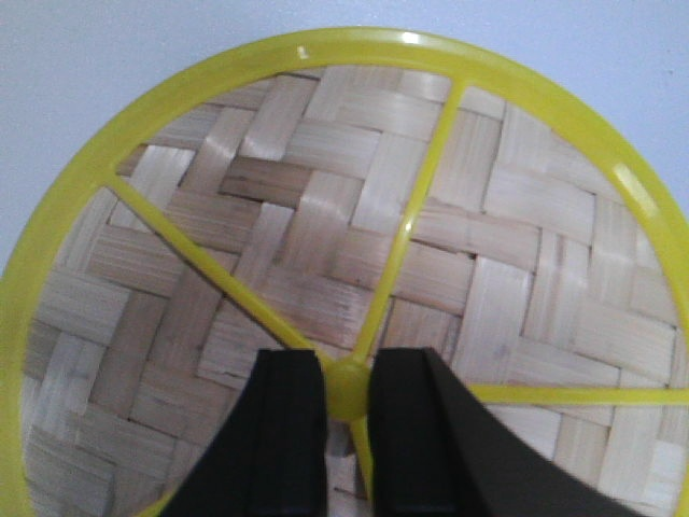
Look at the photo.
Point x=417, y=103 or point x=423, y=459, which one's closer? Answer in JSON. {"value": "point x=423, y=459"}
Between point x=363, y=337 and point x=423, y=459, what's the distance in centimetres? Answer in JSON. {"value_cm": 5.4}
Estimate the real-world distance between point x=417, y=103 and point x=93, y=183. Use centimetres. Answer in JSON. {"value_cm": 9.8}
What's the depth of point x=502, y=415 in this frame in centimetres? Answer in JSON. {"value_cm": 13.5}
